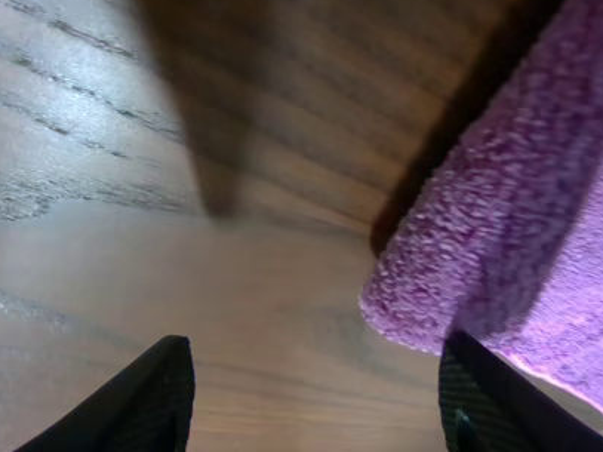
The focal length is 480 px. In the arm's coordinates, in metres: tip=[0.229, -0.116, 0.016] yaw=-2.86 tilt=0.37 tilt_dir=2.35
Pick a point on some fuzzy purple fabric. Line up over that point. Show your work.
Fuzzy purple fabric: at (585, 242)
Where the gripper would land: (282, 240)
Gap right in the image ~ 0.073 m
Gap up in the image ~ 0.000 m
Image right, in the arm's axes = (cos(yaw), sin(yaw)) = (cos(-2.86), sin(-2.86)) = (-0.961, -0.278)
Image up, in the arm's axes = (-sin(yaw), cos(yaw)) = (0.278, -0.961)
Move = gap right * image right + gap up * image up = 0.073 * (-0.961, -0.278) + 0.000 * (0.278, -0.961) = (-0.070, -0.020) m
Goal = tip + move = (0.229, -0.116) + (-0.070, -0.020) = (0.159, -0.136) m
Distance to move = sqrt((-0.070)**2 + (-0.020)**2) = 0.073 m
Lined up before moving (within 0.02 m)? 0.073 >= 0.02, so no
